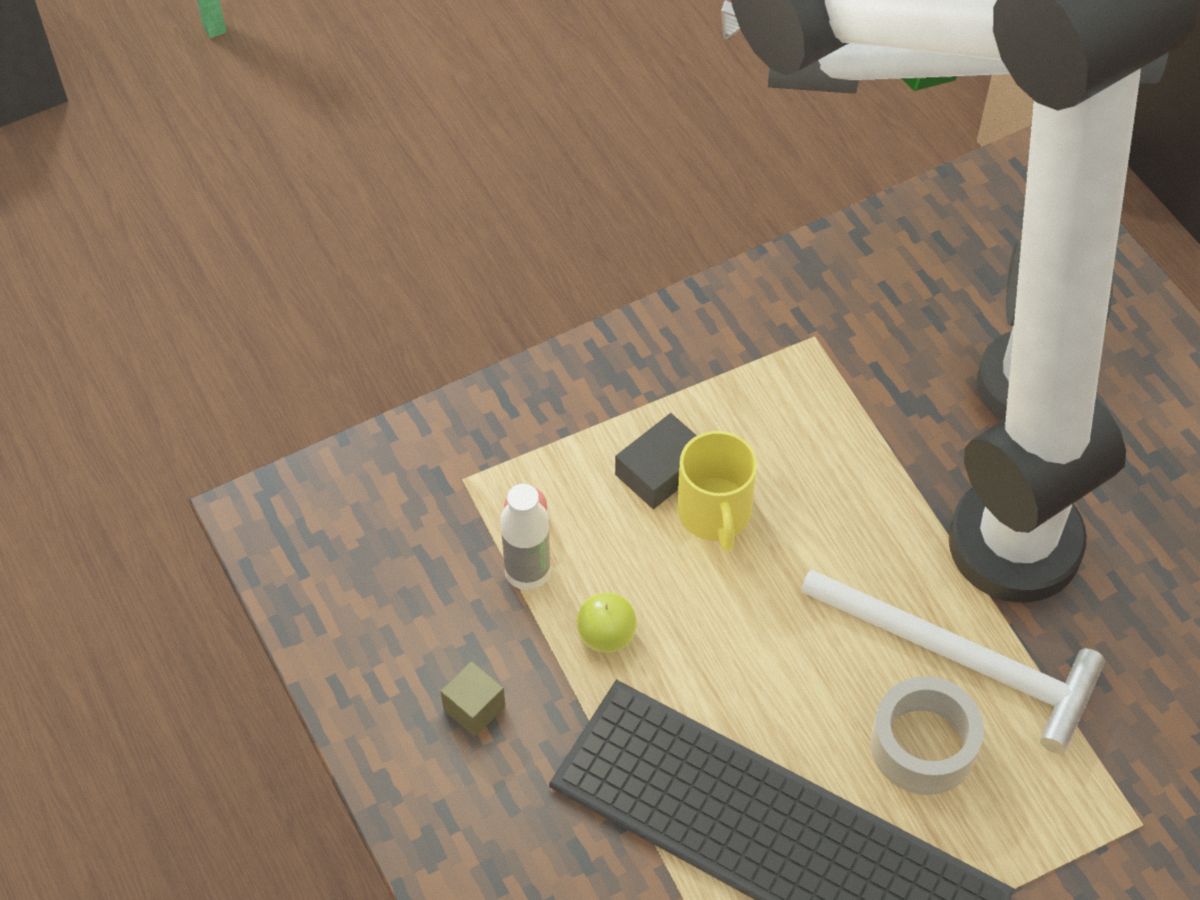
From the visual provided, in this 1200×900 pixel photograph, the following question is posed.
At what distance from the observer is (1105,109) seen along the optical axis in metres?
1.571

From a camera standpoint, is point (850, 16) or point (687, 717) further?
point (687, 717)

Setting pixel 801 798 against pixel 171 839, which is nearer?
pixel 801 798

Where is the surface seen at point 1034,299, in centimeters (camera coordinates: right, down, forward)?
(38.0, -13.2, 175.0)

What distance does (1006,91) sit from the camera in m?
3.205

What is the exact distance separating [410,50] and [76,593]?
115.7 cm

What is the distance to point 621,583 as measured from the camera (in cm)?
207.6

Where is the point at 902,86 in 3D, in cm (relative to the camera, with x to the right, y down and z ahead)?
(51.9, -62.3, 343.1)

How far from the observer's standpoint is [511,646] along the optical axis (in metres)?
2.040

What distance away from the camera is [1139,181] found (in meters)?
3.314

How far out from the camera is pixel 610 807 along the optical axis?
1.926 m

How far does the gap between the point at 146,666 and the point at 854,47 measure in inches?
54.94

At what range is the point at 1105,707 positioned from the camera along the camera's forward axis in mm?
2000

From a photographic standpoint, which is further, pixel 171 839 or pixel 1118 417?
pixel 171 839

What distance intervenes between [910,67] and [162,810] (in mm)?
1441

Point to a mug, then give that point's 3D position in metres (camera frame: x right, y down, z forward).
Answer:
[716,474], at (0.124, 0.026, 2.135)

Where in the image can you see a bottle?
(525,539)

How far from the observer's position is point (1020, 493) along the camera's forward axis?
75.16 inches

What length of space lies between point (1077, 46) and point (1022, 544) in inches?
26.03
